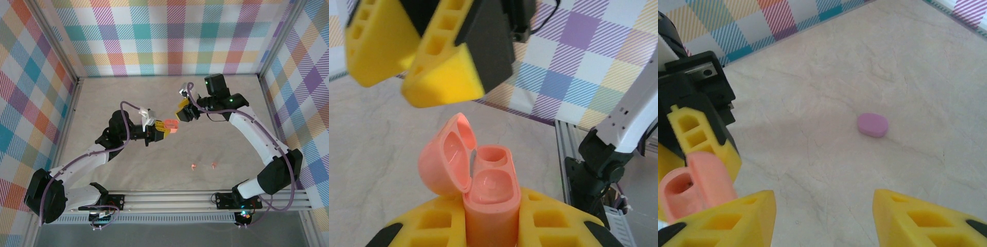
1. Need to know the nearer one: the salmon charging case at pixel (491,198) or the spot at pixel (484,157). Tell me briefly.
The salmon charging case at pixel (491,198) sits closer.
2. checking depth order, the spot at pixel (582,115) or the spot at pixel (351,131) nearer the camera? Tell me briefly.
The spot at pixel (351,131) is closer.
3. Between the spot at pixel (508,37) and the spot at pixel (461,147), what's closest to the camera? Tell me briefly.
That would be the spot at pixel (461,147).
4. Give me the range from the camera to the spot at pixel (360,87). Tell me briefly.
0.611m, roughly.
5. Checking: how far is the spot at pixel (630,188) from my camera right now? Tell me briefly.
Looks like 0.521m.
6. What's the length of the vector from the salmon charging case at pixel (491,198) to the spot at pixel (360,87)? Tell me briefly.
About 0.682m.
